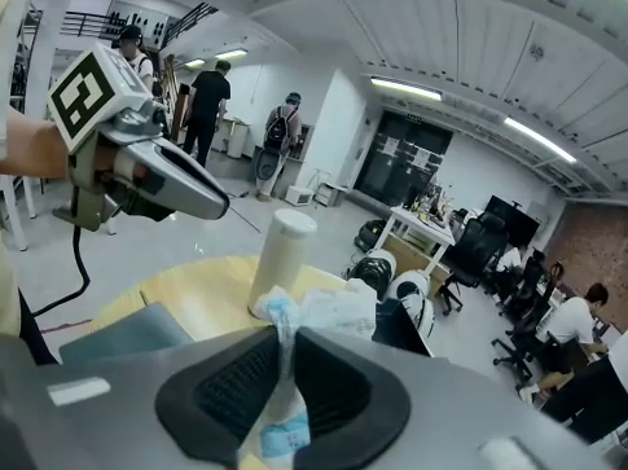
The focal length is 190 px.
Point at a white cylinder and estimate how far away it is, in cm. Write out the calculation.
Location: (284, 255)
Opposite edges: (260, 257), (300, 272)
Size in the image = √((300 - 260)² + (272 - 257)²) = 43 px
Actual size ≈ 5.9 cm
Distance from the camera = focal length · actual size / size in the image = 190 · 5.9 / 43 = 26.1 cm
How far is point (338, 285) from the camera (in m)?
0.451
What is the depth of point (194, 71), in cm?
482.1
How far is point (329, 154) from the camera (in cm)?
365.3
